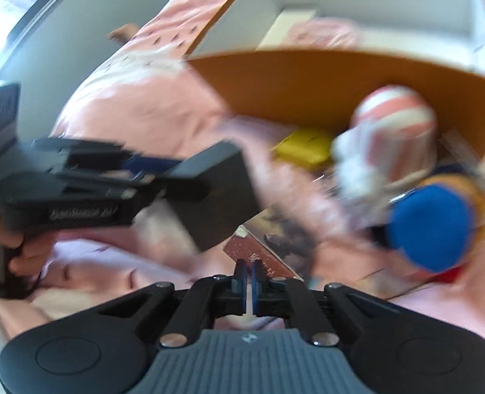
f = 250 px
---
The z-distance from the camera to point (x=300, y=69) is 18 cm.
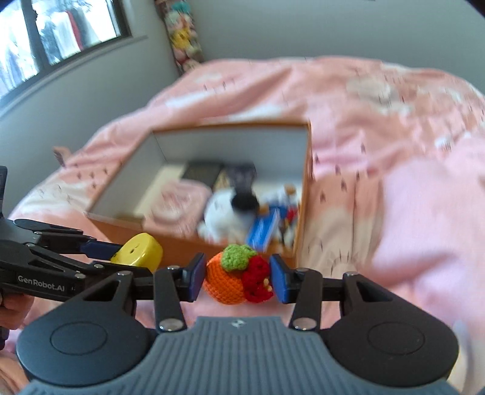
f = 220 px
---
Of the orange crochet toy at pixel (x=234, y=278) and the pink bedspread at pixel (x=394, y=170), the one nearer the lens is the orange crochet toy.
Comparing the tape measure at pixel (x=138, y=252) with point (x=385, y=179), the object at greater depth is point (x=385, y=179).
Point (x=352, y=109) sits 41 cm from the camera.
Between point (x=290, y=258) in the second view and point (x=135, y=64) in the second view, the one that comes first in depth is point (x=290, y=258) in the second view.
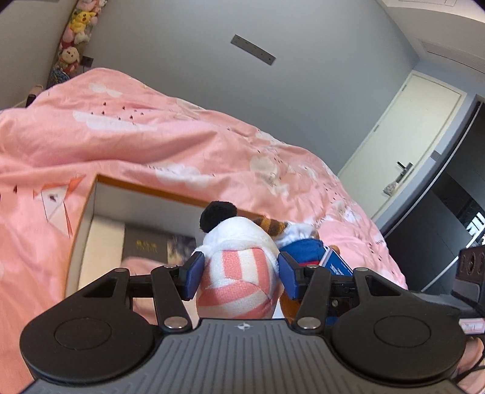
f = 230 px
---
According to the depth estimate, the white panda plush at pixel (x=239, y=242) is 14 cm from the camera.
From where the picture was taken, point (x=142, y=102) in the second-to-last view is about 164 cm away.
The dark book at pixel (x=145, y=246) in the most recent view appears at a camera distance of 33 cm.
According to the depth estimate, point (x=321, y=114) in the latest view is 217 cm from the camera.
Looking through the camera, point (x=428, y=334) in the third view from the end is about 5 cm away.
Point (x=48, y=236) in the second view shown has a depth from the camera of 15 cm.
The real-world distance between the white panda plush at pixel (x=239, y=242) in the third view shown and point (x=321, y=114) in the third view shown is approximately 237 cm.
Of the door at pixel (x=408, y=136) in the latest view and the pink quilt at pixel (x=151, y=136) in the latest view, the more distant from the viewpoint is the door.
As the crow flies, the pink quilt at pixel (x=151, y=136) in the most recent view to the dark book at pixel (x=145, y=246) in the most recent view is 27 cm.
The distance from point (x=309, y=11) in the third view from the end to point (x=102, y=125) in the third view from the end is 33 cm.
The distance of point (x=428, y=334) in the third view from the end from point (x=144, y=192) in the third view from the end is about 15 cm.
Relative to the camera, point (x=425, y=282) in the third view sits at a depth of 141 cm.
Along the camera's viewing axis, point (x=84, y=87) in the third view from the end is 36 cm out.
